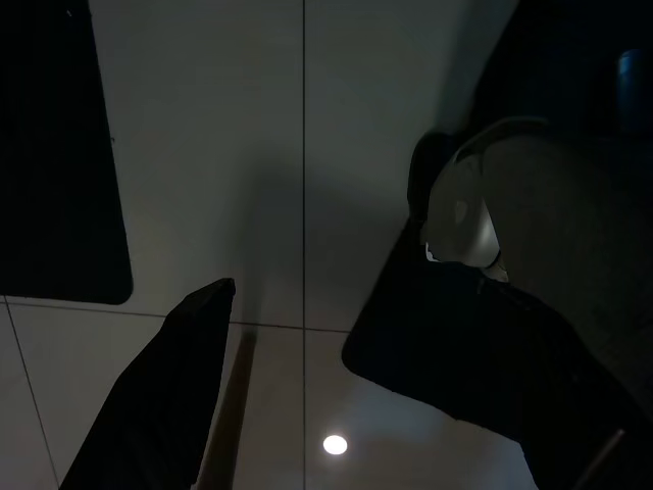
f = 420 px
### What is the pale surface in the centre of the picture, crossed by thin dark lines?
It is a surface of pale tiles.

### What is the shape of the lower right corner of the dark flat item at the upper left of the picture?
Rounded

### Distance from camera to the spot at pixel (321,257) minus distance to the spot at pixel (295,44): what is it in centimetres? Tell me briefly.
Just about 11.5cm.

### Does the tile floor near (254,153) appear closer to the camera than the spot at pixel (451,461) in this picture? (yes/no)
yes

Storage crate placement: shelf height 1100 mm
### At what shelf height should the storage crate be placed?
At 1100 mm

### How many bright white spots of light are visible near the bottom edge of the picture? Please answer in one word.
One

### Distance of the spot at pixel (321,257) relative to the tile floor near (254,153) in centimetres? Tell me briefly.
They're about 19.2cm apart.

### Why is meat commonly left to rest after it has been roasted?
Resting allows the meat to retain more of its juices when it is carved.

